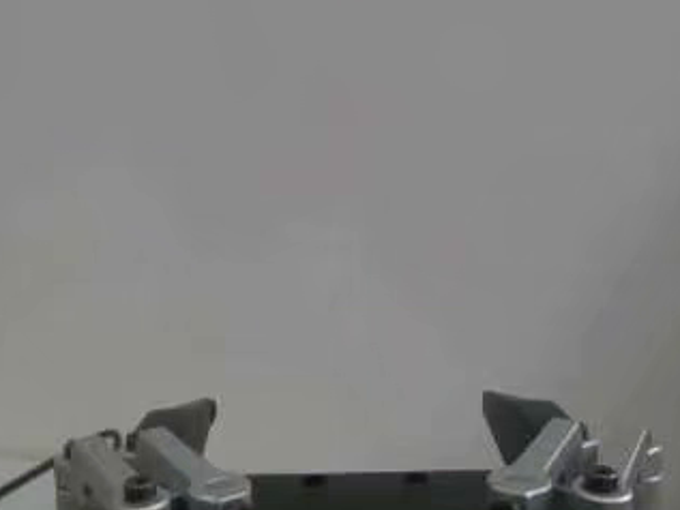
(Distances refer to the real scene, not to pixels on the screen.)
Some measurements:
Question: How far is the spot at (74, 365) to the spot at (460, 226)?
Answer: Just about 372 millimeters.

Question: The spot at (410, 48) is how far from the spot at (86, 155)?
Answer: approx 299 millimeters

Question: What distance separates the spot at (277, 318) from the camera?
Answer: About 628 millimeters from the camera.

